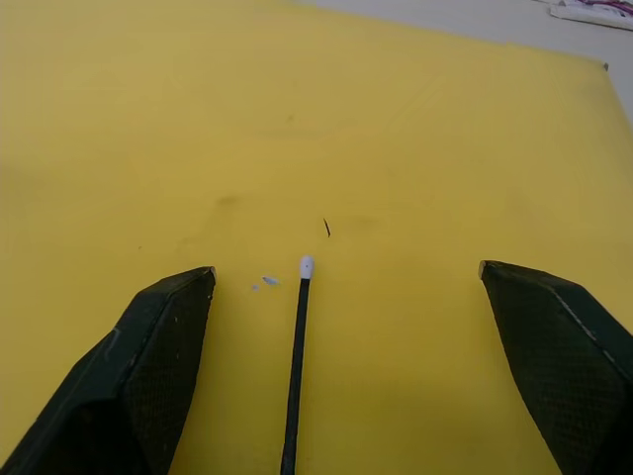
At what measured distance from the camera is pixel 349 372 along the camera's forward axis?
90mm

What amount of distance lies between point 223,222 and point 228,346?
0.124 ft

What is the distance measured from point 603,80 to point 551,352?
20.4 centimetres

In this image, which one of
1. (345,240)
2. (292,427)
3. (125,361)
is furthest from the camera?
(345,240)

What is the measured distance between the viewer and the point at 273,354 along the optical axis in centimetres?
9.2

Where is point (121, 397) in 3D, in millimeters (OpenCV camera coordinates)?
(-29, 24, 57)

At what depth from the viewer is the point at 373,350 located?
0.09m

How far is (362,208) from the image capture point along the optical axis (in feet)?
0.40

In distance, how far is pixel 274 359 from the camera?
0.299 feet

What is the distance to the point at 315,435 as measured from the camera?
0.266ft

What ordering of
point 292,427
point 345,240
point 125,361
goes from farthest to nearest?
point 345,240
point 292,427
point 125,361

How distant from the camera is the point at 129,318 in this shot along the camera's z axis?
0.07 metres

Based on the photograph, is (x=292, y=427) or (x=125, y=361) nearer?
(x=125, y=361)

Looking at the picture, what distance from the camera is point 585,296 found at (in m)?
0.07

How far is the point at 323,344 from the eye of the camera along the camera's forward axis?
94 millimetres

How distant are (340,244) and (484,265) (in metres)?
0.04

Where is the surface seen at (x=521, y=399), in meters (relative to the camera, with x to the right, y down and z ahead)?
(0.046, 0.037, 0.088)

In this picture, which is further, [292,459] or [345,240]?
[345,240]

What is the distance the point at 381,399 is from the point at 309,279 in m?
0.03

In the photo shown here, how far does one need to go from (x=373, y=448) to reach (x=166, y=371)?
0.04m

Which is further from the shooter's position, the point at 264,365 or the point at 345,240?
the point at 345,240

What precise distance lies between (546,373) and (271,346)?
0.06 metres

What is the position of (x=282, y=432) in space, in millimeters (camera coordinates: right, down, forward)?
(-8, 41, 81)
